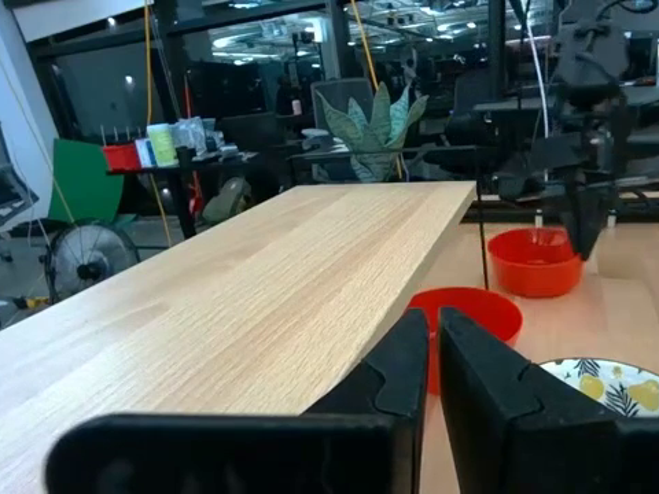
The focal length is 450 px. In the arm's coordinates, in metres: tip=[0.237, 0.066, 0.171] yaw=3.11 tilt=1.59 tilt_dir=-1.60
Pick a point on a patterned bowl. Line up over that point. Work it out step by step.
Patterned bowl: at (625, 386)
Spot straight below the gripper: (442, 467)
Offset right in the image ≈ 0.131 m
Offset up in the image ≈ 0.152 m
Image right, in the arm's axes = (cos(yaw), sin(yaw)) = (cos(3.11), sin(3.11)) = (-1.000, 0.032)
Image up, in the arm's axes = (-sin(yaw), cos(yaw)) = (-0.032, -1.000)
Move = offset right × image right + offset up × image up = 0.131 × (-1.000, 0.032) + 0.152 × (-0.032, -1.000) = (-0.136, -0.148) m
Goal = tip + move = (0.237, 0.066) + (-0.136, -0.148) = (0.101, -0.082) m
Distance to move = √((-0.136)² + (-0.148)²) = 0.201 m
Lined up before the move (within 0.02 m)? 0.201 ≥ 0.02, so no
